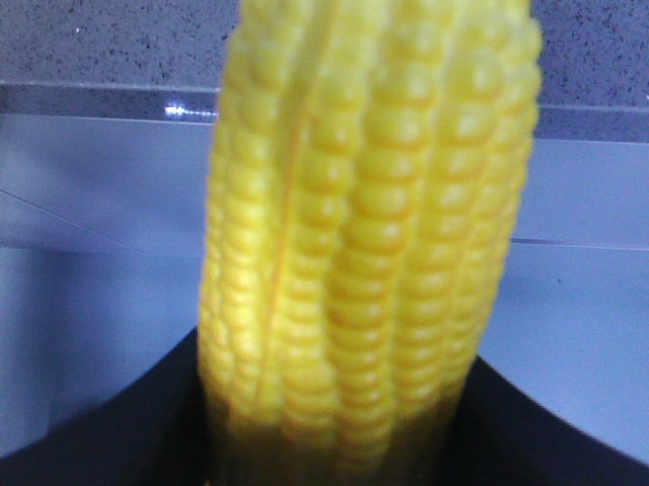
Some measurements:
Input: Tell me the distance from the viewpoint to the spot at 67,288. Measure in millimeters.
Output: 1021mm.
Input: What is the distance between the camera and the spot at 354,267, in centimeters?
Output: 6.9cm.
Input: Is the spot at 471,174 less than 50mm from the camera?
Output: No.
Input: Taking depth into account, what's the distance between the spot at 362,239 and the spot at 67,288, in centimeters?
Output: 109.5cm.
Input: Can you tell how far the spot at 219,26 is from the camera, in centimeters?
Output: 27.1cm.
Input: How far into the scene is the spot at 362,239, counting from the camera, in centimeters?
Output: 6.8cm.
